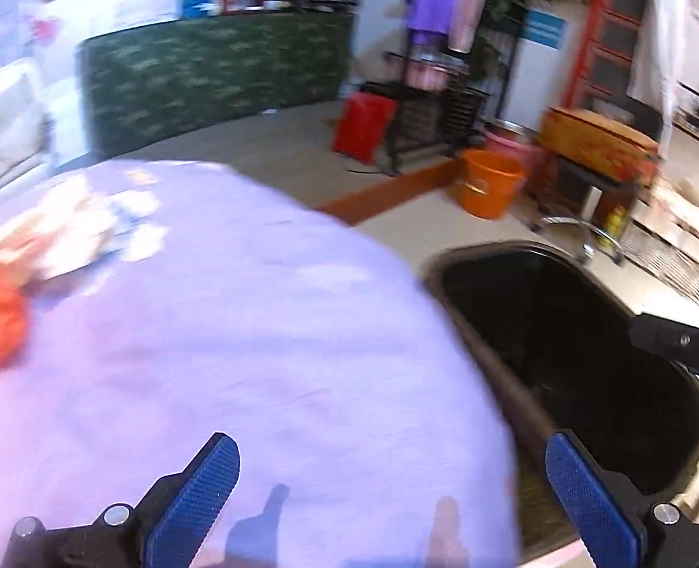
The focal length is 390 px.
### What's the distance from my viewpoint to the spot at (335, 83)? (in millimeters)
Approximately 2654 mm

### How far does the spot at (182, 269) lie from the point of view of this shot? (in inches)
Approximately 10.8 in

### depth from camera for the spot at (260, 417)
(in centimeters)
Approximately 17.3 cm

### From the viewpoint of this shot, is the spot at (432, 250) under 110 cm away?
No

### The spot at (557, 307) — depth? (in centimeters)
Approximately 38.8 cm

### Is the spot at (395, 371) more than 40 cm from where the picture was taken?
No

